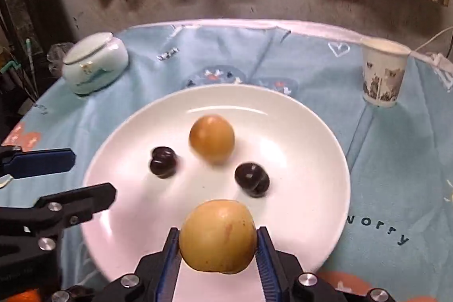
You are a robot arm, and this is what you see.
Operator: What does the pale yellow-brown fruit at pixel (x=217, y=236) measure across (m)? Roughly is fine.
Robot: 0.03 metres.
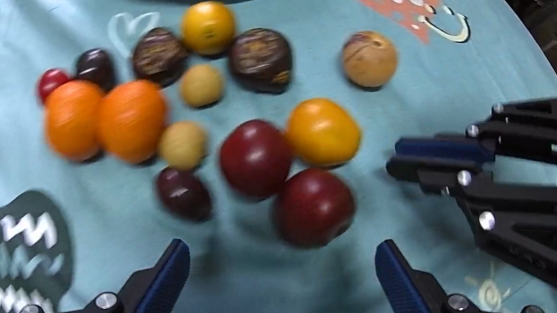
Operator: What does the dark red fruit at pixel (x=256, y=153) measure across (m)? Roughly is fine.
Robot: 0.04 metres.
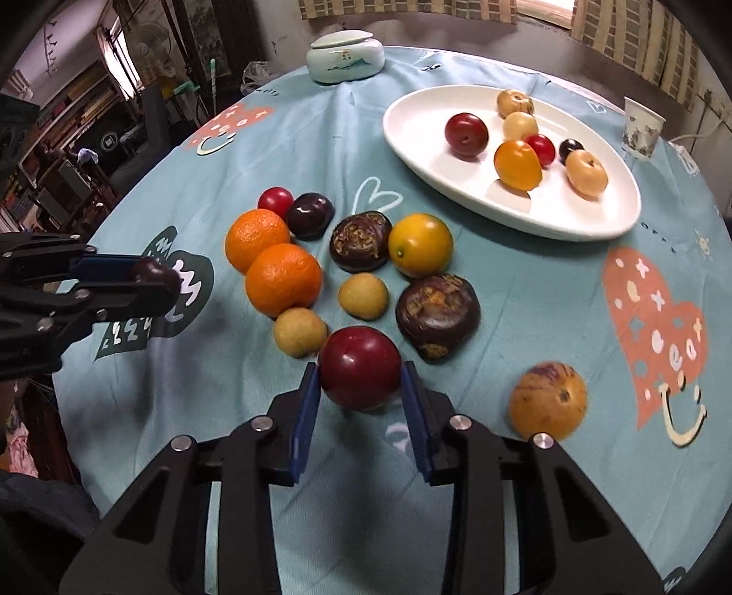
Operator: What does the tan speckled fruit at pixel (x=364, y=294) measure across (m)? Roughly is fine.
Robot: 0.03 metres.
